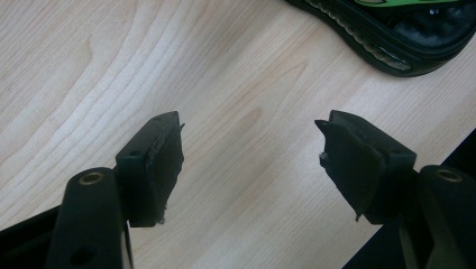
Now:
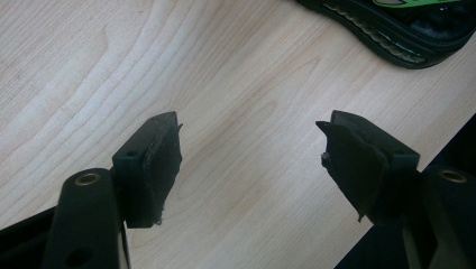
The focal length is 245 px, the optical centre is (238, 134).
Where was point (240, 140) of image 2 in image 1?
[224, 149]
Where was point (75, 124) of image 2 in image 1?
[62, 135]
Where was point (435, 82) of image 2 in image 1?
[436, 85]
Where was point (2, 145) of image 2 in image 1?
out of view
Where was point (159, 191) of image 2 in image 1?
on the gripper
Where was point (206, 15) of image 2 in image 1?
[188, 22]
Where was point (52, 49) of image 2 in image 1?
[40, 62]
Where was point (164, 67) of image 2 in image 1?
[147, 76]
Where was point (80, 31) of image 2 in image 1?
[66, 43]
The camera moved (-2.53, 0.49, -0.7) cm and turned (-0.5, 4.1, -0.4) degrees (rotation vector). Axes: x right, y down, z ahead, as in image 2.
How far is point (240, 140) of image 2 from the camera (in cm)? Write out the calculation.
In image 1: (224, 149)
Lens distortion: small
Without the rotation = (224, 149) rotated by (0.5, -4.1, 0.4) degrees = (206, 147)
Disparity in x = 206 - 240 = -34 px
Pixels from centre = 206 - 238 = -32 px
Depth = (focal length * move right - pixels from centre * move ahead) / disparity = (245 * (-2.53) - (-32) * (-0.7)) / (-34) = (-619.85 - 22.4) / (-34) = -642.25 / (-34) = 18.9 cm
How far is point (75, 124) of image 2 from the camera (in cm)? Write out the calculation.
In image 1: (62, 135)
Lens distortion: small
Without the rotation = (62, 135) rotated by (0.5, -4.1, 0.4) degrees = (34, 131)
Disparity in x = 34 - 75 = -41 px
Pixels from centre = 34 - 238 = -204 px
Depth = (focal length * move right - pixels from centre * move ahead) / disparity = (245 * (-2.53) - (-204) * (-0.7)) / (-41) = (-619.85 - 142.8) / (-41) = -762.65 / (-41) = 18.6 cm
